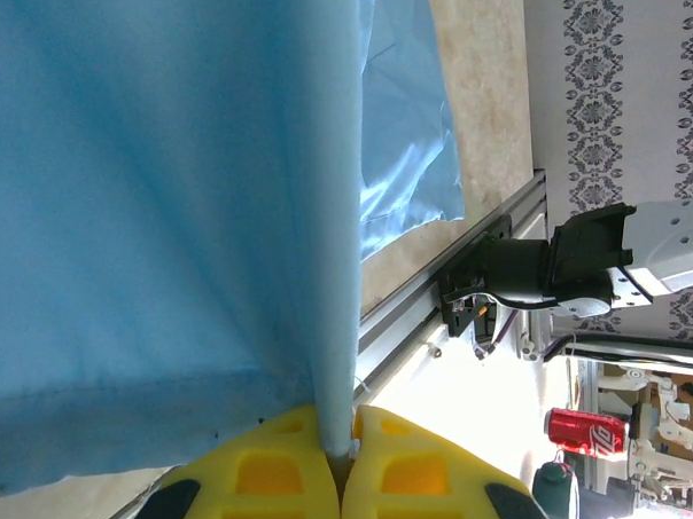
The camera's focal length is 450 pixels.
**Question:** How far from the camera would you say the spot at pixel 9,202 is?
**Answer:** approximately 140 mm

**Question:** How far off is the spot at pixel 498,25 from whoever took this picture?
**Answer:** approximately 523 mm

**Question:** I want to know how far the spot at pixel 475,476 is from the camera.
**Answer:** approximately 64 mm

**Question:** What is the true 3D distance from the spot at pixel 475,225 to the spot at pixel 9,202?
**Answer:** approximately 416 mm

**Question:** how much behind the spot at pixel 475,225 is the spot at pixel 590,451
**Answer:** approximately 251 mm

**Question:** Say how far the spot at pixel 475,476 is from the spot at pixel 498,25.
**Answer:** approximately 570 mm

